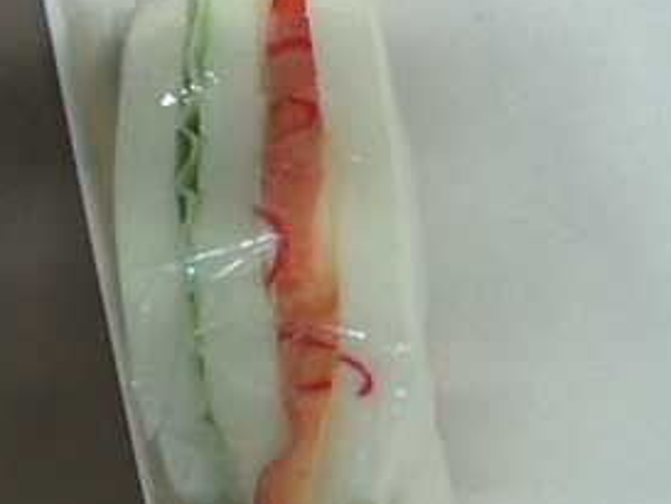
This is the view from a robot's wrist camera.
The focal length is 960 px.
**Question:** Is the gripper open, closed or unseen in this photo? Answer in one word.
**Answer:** Unseen

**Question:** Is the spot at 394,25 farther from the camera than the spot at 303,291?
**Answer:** yep

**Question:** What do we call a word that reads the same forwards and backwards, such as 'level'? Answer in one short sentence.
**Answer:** It is called a palindrome.

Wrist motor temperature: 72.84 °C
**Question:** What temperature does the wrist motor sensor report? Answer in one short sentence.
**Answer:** The wrist motor sensor reports 72.84 °C.

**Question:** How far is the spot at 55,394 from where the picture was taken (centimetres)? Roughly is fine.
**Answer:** 24 centimetres

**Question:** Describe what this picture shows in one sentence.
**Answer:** A sandwich on white bread with green and orange-red fillings, wrapped in clear plastic, lies on a pale surface.

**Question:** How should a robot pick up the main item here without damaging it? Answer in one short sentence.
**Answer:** Grip it gently and evenly from the sides so that it isn't squashed.

